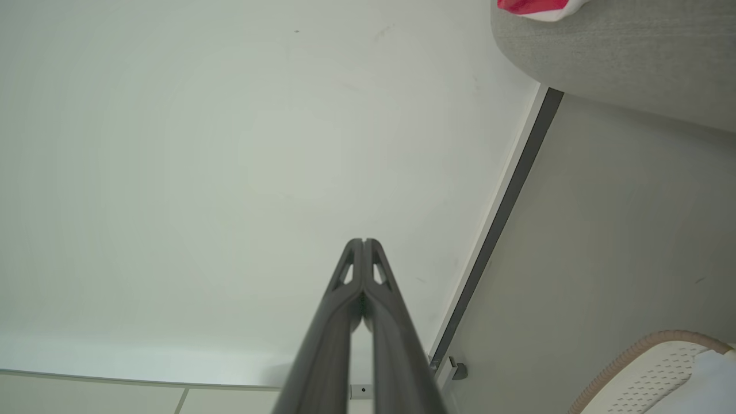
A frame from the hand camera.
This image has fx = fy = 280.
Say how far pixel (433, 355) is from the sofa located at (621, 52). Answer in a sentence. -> A string stretched from pixel (433, 355) to the sofa located at (621, 52) would measure 106.3 cm.
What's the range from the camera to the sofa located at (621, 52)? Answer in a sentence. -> From the lens, the sofa located at (621, 52) is about 19.0 cm away.
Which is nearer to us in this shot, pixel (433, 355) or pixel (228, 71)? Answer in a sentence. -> Between pixel (228, 71) and pixel (433, 355), the nearer to the camera turns out to be pixel (228, 71).
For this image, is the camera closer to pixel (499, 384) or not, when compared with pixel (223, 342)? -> Yes.
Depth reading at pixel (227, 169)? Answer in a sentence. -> The z-distance from the camera to pixel (227, 169) is 65.6 cm.
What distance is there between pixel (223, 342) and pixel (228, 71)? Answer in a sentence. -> distance from pixel (223, 342) to pixel (228, 71) is roughly 86.4 cm
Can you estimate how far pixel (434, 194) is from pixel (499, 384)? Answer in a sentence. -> Going straight from pixel (499, 384) to pixel (434, 194) covers 55.1 cm.
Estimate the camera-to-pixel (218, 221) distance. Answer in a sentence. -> The camera is separated from pixel (218, 221) by 72.8 cm.
